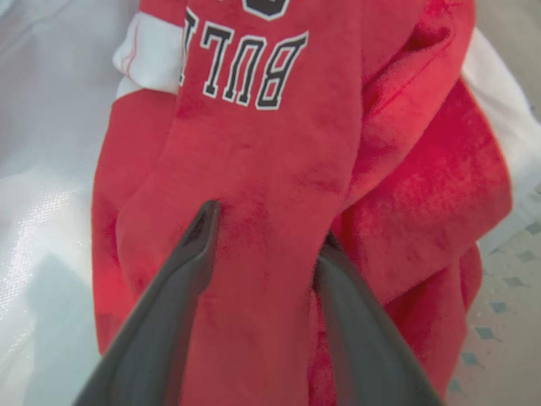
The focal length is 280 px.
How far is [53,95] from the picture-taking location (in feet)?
0.40

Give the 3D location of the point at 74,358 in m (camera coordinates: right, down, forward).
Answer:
(-0.107, 0.085, 0.136)

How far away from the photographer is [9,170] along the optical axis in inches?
4.69

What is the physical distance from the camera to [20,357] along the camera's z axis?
126 millimetres

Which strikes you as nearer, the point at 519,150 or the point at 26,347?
the point at 519,150

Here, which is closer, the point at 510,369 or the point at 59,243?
the point at 510,369

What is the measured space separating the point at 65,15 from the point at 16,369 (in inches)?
6.85

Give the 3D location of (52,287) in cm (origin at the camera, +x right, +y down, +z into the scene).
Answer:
(-11.8, 4.6, 13.5)

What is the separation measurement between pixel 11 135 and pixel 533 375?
231mm

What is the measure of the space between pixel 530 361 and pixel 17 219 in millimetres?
226

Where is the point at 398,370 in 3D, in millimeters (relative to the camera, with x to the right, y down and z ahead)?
(28, 36, 58)

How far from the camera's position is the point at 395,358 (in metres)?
0.06

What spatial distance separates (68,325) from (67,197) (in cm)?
7.0

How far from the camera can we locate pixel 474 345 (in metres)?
0.11

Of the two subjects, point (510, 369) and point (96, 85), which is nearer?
point (510, 369)

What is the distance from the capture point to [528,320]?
100 millimetres

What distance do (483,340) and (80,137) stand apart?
0.666 ft

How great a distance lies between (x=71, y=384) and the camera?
0.435ft

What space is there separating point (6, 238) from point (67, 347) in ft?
0.22

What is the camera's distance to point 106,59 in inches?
5.16

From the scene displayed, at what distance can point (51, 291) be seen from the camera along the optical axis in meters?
0.14
